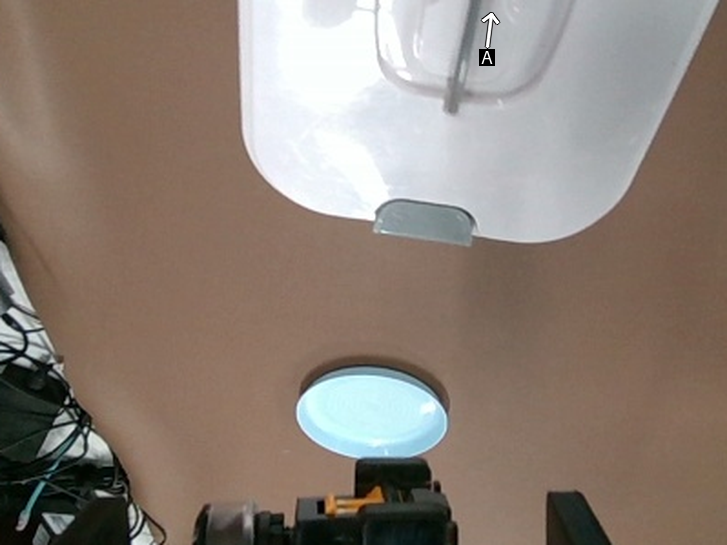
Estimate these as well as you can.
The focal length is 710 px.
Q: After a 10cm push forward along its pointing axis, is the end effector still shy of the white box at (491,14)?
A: yes
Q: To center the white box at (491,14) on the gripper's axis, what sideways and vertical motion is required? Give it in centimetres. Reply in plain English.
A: Aligning the claw with the white box at (491,14) in the end effector's frame takes 6.7cm right and 15.7cm up.
